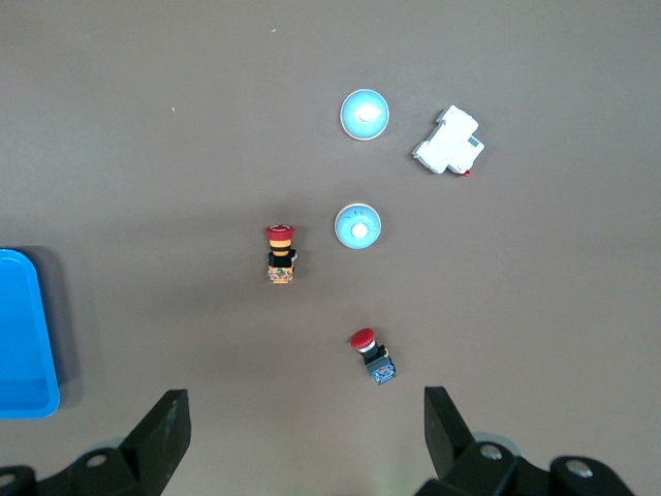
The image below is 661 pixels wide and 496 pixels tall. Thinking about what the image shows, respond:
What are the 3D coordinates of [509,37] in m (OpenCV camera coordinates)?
(0.227, -0.272, 0.508)

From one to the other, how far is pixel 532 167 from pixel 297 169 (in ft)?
1.05

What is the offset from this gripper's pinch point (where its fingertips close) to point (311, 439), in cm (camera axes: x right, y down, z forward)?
(-2.4, 24.7, 47.8)

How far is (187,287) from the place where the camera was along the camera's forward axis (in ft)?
1.93

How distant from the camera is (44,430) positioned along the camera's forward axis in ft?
2.11

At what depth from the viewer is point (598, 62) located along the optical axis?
0.51 m

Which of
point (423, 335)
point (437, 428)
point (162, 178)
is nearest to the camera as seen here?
point (437, 428)

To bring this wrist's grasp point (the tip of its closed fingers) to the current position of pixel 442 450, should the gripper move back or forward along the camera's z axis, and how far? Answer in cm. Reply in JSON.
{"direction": "back", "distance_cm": 3.9}

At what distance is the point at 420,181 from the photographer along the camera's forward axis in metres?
0.55

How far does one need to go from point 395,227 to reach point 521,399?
0.34 metres

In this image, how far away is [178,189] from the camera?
55.6 cm

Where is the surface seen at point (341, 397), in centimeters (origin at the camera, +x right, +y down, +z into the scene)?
(1.3, 23.1, 62.5)

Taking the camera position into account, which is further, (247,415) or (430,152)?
(247,415)

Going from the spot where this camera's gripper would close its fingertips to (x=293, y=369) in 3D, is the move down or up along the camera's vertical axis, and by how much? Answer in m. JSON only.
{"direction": "down", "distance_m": 0.124}

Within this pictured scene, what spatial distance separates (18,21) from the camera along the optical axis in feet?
1.67

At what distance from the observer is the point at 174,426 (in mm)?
135

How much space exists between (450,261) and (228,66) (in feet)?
1.32

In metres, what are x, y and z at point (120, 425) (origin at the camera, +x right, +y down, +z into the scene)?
(-0.343, 0.284, 0.640)

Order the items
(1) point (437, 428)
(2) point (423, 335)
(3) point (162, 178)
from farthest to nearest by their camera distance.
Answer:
(2) point (423, 335), (3) point (162, 178), (1) point (437, 428)

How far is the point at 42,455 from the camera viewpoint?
65.4 cm

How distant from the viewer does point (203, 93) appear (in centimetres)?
52.8

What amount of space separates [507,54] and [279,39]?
0.30 m

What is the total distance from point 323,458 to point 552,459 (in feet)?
1.22

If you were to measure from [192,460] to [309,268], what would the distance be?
0.38 metres

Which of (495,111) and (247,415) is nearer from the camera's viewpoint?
(495,111)

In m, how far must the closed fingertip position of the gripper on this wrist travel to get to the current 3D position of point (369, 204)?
0.42

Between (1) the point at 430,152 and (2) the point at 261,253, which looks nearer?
(1) the point at 430,152
